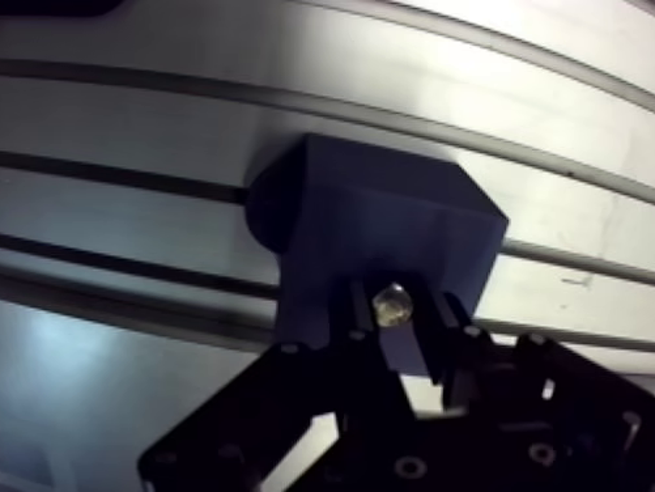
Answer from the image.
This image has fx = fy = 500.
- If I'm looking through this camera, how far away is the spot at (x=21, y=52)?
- Estimated at 0.199 m.
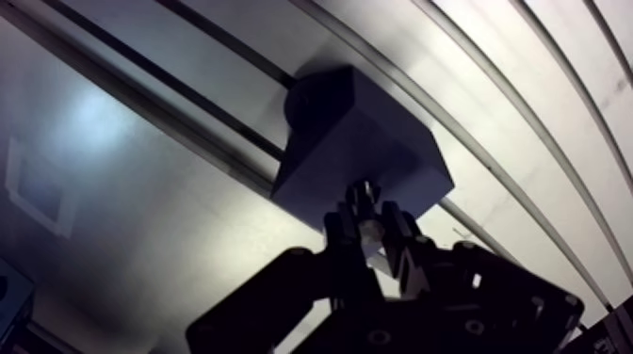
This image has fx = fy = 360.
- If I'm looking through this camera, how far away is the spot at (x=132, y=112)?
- Estimated at 0.244 m.
